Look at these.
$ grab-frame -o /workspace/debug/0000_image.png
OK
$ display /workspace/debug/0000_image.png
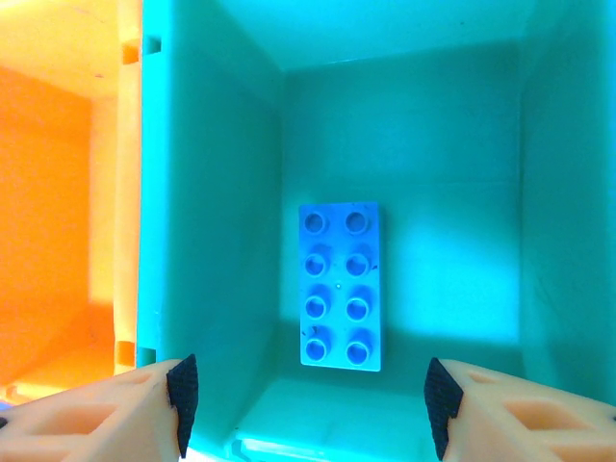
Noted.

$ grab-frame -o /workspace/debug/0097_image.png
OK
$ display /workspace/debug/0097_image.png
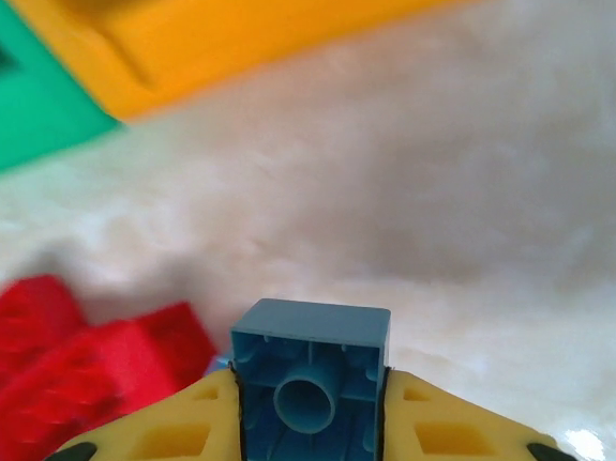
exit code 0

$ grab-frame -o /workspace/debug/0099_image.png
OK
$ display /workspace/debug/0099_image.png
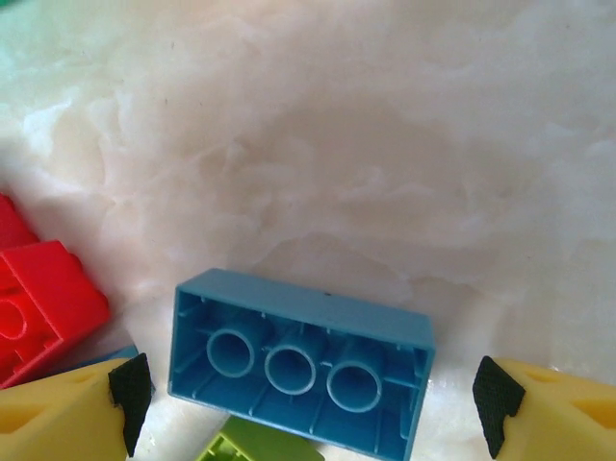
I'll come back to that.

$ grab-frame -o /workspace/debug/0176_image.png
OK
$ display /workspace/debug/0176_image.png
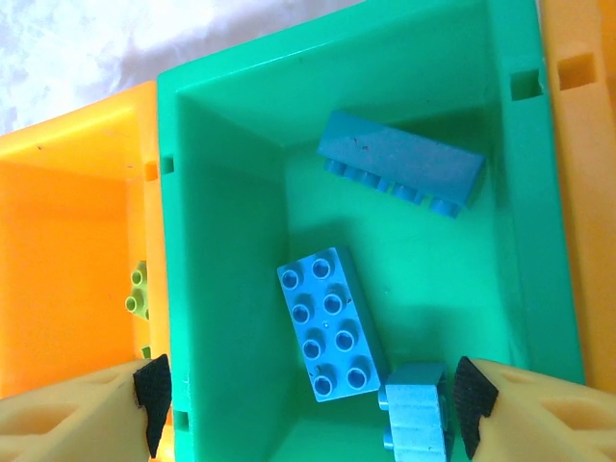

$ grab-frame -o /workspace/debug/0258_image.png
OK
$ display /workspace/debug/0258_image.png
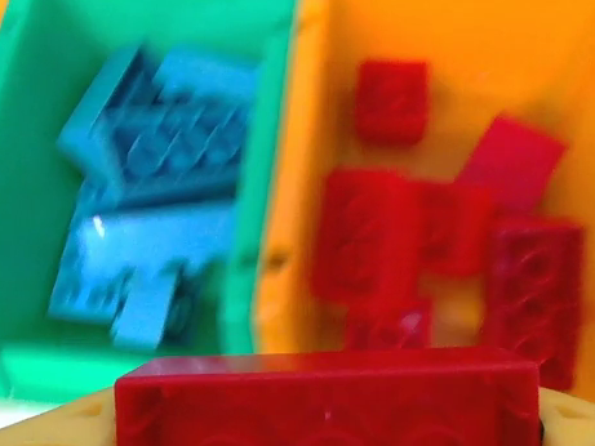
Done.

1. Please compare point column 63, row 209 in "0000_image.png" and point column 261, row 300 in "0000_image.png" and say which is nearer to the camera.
Point column 261, row 300 in "0000_image.png"
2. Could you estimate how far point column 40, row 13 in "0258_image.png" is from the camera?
Roughly 8.5 inches
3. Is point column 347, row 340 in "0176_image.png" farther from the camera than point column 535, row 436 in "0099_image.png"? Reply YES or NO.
YES
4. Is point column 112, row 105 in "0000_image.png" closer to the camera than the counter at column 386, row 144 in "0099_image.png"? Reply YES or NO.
NO
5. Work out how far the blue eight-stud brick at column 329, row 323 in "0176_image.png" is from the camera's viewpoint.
Roughly 6.8 inches
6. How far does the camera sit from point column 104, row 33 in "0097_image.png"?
Roughly 4.4 inches
